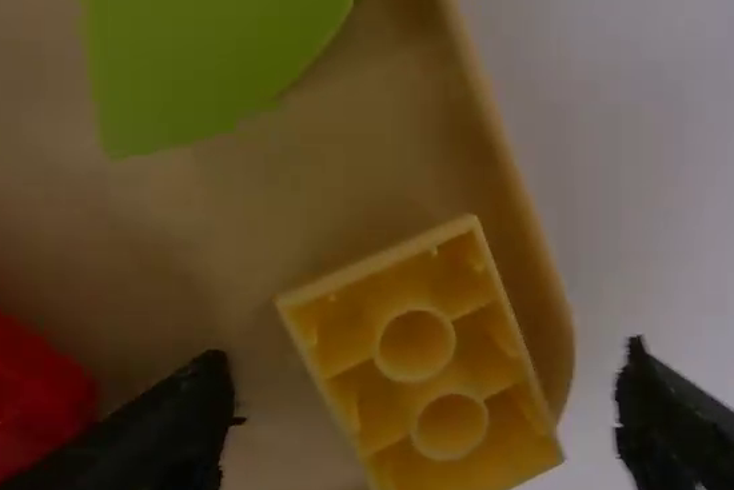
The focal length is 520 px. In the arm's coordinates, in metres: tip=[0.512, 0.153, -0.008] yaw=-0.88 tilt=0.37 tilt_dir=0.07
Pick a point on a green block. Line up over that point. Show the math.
Green block: pixel (222, 0)
Going straight down, the gripper lands at: (421, 381)
Offset right in the image ≈ -0.027 m
Offset up in the image ≈ 0.061 m
Image right, in the arm's axes = (cos(yaw), sin(yaw)) = (cos(-0.88), sin(-0.88)) = (0.637, -0.771)
Image up, in the arm's axes = (-sin(yaw), cos(yaw)) = (0.771, 0.637)
Move = offset right · image right + offset up · image up = -0.027 · (0.637, -0.771) + 0.061 · (0.771, 0.637) = (0.030, 0.060) m
Goal = tip + move = (0.512, 0.153) + (0.030, 0.060) = (0.542, 0.213) m
Distance to move = √(0.030² + 0.060²) = 0.067 m
Lined up to begin with (within 0.02 m)? 0.067 ≥ 0.02, so no
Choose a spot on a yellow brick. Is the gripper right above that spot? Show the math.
Yellow brick: pixel (450, 425)
Going straight down, the gripper lands at: (421, 381)
Offset right in the image ≈ 0.003 m
Offset up in the image ≈ -0.004 m
Image right, in the arm's axes = (cos(yaw), sin(yaw)) = (cos(-0.88), sin(-0.88)) = (0.637, -0.771)
Image up, in the arm's axes = (-sin(yaw), cos(yaw)) = (0.771, 0.637)
Move = offset right · image right + offset up · image up = 0.003 · (0.637, -0.771) + (-0.004) · (0.771, 0.637) = (-0.001, -0.005) m
Goal = tip + move = (0.512, 0.153) + (-0.001, -0.005) = (0.511, 0.148) m
Distance to move = √((-0.001)² + (-0.005)²) = 0.005 m
Lined up (within 0.02 m)? 0.005 < 0.02, so yes
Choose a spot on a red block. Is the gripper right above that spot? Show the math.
Red block: pixel (27, 389)
Going straight down, the gripper lands at: (421, 381)
Offset right in the image ≈ -0.059 m
Offset up in the image ≈ 0.011 m
Image right, in the arm's axes = (cos(yaw), sin(yaw)) = (cos(-0.88), sin(-0.88)) = (0.637, -0.771)
Image up, in the arm's axes = (-sin(yaw), cos(yaw)) = (0.771, 0.637)
Move = offset right · image right + offset up · image up = -0.059 · (0.637, -0.771) + 0.011 · (0.771, 0.637) = (-0.029, 0.052) m
Goal = tip + move = (0.512, 0.153) + (-0.029, 0.052) = (0.483, 0.205) m
Distance to move = √((-0.029)² + 0.052²) = 0.060 m
Lined up (within 0.02 m)? 0.060 ≥ 0.02, so no
